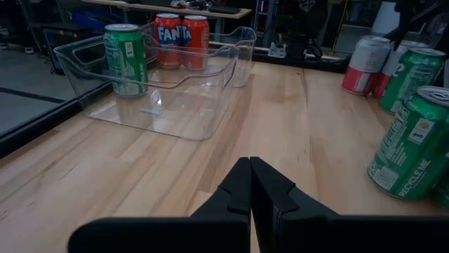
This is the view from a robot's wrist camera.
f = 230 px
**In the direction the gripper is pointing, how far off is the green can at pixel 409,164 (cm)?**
11.8 cm

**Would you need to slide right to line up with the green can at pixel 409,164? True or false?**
True

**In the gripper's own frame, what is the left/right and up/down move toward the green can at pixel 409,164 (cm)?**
18.6 cm to the right and 6.2 cm down

